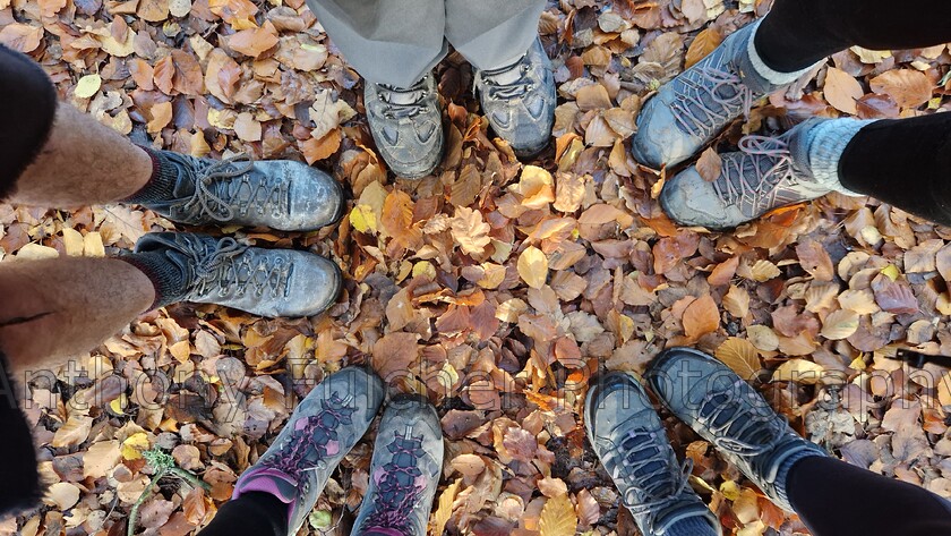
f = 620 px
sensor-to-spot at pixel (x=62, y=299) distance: 0.56 m
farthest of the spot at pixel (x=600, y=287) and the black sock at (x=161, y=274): the spot at pixel (x=600, y=287)
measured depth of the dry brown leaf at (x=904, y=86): 0.84 m
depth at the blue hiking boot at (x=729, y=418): 0.82 m
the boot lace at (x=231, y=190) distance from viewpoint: 0.83 m
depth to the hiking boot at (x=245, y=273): 0.82 m
